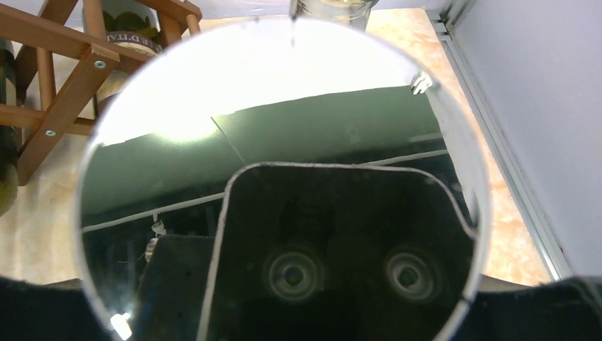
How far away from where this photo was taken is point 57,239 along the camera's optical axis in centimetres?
32.7

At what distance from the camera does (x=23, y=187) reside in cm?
34.5

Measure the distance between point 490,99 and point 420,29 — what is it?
6.41 inches

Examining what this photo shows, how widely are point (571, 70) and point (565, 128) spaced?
7.3cm

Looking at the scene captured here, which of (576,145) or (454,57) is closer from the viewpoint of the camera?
(576,145)

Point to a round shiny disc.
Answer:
(283, 106)

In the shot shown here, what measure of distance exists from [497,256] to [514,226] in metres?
0.049

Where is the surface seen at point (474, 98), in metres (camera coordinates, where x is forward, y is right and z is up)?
(0.478, 0.272, 0.116)

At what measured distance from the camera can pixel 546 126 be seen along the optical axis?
1.375ft

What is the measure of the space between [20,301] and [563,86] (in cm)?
52.9

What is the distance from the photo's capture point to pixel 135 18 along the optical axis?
0.330 m

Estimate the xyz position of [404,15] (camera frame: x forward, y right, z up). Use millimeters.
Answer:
(517, 175, 267)

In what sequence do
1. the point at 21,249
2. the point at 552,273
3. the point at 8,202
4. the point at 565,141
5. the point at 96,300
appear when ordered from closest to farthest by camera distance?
the point at 96,300 < the point at 8,202 < the point at 21,249 < the point at 552,273 < the point at 565,141

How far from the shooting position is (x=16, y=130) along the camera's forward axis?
11.68 inches

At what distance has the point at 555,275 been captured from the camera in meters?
0.372

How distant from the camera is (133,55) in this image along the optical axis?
0.253 m

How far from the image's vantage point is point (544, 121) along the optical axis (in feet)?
1.381

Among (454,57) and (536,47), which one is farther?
(454,57)
